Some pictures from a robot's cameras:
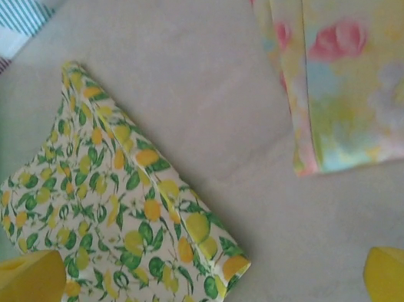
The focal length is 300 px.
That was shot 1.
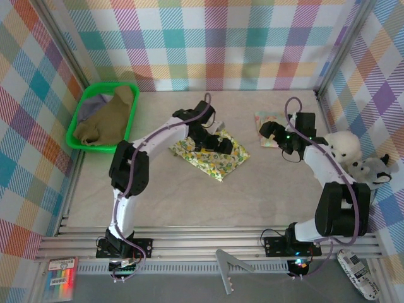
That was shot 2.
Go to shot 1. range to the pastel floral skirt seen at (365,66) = 172 mm
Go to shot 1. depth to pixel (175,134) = 298 mm
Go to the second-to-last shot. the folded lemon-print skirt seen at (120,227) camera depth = 312 mm
